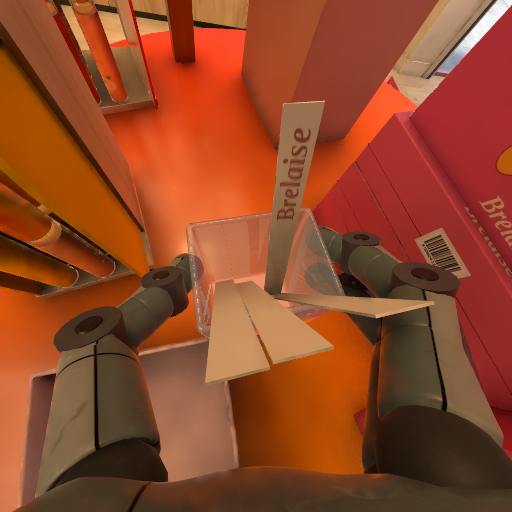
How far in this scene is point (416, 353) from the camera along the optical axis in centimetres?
4.6

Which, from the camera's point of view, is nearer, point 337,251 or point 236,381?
point 337,251

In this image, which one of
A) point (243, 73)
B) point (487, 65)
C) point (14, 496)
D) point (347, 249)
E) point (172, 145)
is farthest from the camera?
point (243, 73)

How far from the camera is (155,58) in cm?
37.5

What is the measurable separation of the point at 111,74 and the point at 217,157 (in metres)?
0.16

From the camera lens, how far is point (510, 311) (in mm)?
145

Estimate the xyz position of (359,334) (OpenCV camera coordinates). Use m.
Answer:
(0.135, 0.102, 0.288)

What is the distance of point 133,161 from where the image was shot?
0.31 m

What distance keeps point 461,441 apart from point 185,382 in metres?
0.25

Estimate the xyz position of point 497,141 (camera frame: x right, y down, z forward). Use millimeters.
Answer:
(149, -71, 137)

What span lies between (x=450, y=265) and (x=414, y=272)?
0.14 m

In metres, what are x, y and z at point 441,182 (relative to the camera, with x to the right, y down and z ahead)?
(0.138, -0.055, 0.164)

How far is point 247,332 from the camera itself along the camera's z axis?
68mm

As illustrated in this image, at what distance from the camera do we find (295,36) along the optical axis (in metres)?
0.24

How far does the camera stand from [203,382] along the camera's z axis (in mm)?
236

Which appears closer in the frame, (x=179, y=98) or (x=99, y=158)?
(x=99, y=158)

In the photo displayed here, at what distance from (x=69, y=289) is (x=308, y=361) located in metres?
0.28

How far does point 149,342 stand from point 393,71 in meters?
3.25

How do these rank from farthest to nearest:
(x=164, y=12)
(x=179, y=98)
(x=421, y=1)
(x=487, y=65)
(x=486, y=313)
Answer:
(x=164, y=12), (x=179, y=98), (x=421, y=1), (x=486, y=313), (x=487, y=65)

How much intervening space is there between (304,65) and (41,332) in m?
0.40

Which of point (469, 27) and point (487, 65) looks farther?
point (469, 27)

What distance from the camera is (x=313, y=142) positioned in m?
0.08

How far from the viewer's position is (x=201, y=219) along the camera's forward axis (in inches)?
11.74
